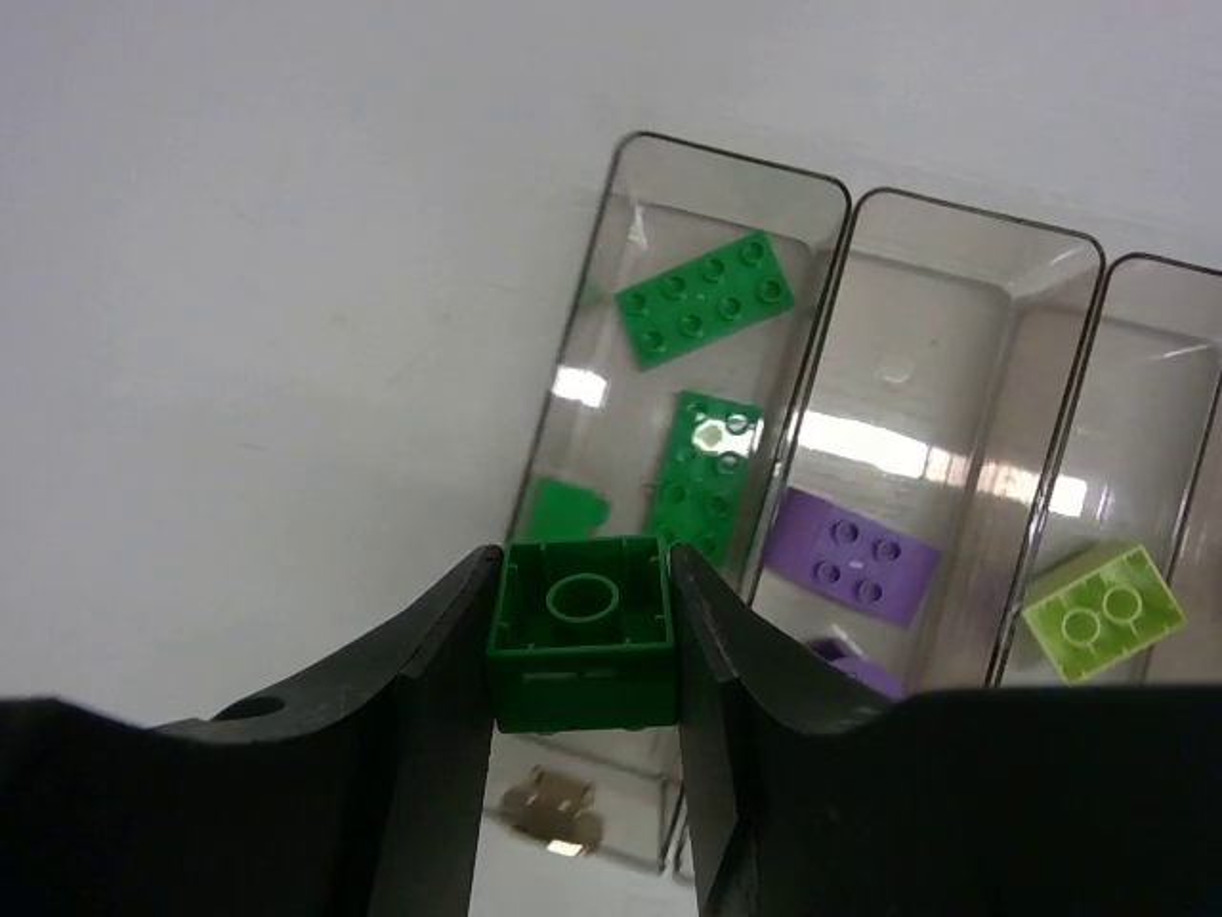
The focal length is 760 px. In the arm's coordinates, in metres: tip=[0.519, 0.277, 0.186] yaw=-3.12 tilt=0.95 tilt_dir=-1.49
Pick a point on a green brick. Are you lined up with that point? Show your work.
Green brick: pixel (583, 629)
Where the gripper would land, going straight down: (588, 561)
Gap right in the image ≈ 0.002 m
Gap up in the image ≈ -0.011 m
Image right, in the arm's axes = (cos(yaw), sin(yaw)) = (cos(-3.12), sin(-3.12)) = (-1.000, -0.022)
Image up, in the arm's axes = (-sin(yaw), cos(yaw)) = (0.022, -1.000)
Move = gap right × image right + gap up × image up = 0.002 × (-1.000, -0.022) + (-0.011) × (0.022, -1.000) = (-0.002, 0.011) m
Target = tip + move = (0.519, 0.277) + (-0.002, 0.011) = (0.517, 0.288) m
Length of the move = √((-0.002)² + 0.011²) = 0.011 m
Lined up (within 0.02 m)? 0.011 < 0.02, so yes
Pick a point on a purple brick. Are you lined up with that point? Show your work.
Purple brick: pixel (842, 554)
Where the gripper would land, going straight down: (588, 561)
Gap right in the image ≈ 0.076 m
Gap up in the image ≈ -0.005 m
Image right, in the arm's axes = (cos(yaw), sin(yaw)) = (cos(-3.12), sin(-3.12)) = (-1.000, -0.022)
Image up, in the arm's axes = (-sin(yaw), cos(yaw)) = (0.022, -1.000)
Move = gap right × image right + gap up × image up = 0.076 × (-1.000, -0.022) + (-0.005) × (0.022, -1.000) = (-0.076, 0.003) m
Target = tip + move = (0.519, 0.277) + (-0.076, 0.003) = (0.443, 0.280) m
Length of the move = √((-0.076)² + 0.003²) = 0.076 m
Lined up (within 0.02 m)? 0.076 ≥ 0.02, so no
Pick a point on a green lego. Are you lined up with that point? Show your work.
Green lego: pixel (732, 287)
Where the gripper would land, going straight down: (588, 561)
Gap right in the image ≈ 0.039 m
Gap up in the image ≈ 0.095 m
Image right, in the arm's axes = (cos(yaw), sin(yaw)) = (cos(-3.12), sin(-3.12)) = (-1.000, -0.022)
Image up, in the arm's axes = (-sin(yaw), cos(yaw)) = (0.022, -1.000)
Move = gap right × image right + gap up × image up = 0.039 × (-1.000, -0.022) + 0.095 × (0.022, -1.000) = (-0.037, -0.096) m
Target = tip + move = (0.519, 0.277) + (-0.037, -0.096) = (0.482, 0.181) m
Length of the move = √((-0.037)² + (-0.096)²) = 0.103 m
Lined up (within 0.02 m)? 0.103 ≥ 0.02, so no
